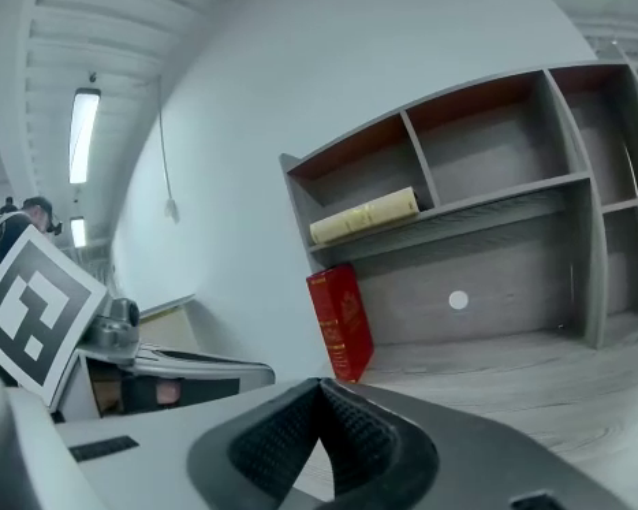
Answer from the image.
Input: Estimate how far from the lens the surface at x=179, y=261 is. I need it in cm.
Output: roughly 118.2 cm
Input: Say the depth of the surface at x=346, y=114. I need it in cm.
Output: roughly 53.7 cm
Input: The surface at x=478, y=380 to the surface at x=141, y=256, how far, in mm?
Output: roughly 2450 mm
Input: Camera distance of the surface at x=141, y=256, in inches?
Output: roughly 65.2 in
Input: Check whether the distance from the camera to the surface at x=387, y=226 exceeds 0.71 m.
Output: no
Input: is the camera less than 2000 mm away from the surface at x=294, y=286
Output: yes
